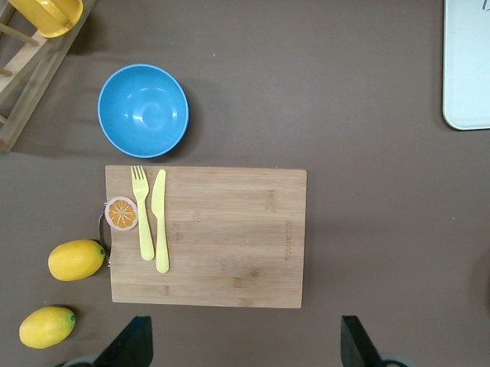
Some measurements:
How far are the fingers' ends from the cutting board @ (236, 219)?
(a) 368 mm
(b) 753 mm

a

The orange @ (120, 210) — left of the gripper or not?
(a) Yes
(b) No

a

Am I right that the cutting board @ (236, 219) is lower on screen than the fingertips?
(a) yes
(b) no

b

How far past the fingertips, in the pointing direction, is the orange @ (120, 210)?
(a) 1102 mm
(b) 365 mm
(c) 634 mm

b

